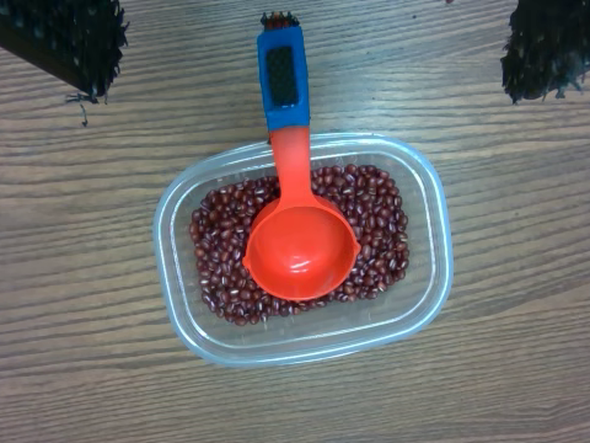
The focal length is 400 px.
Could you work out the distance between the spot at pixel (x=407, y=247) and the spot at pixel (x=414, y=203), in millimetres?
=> 35 millimeters.
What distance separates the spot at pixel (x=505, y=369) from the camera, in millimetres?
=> 299 millimeters.
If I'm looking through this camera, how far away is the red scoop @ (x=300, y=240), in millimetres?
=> 252 millimeters.
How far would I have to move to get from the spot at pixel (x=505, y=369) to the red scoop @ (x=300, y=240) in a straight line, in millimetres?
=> 194 millimeters.
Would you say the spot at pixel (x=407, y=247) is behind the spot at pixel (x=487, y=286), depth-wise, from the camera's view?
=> No.
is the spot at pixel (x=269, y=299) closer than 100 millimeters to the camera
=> No.
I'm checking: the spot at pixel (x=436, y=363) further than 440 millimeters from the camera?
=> No.
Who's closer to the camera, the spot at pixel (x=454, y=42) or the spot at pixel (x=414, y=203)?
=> The spot at pixel (x=414, y=203).
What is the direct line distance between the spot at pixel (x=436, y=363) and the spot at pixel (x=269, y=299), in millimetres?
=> 144 millimeters.
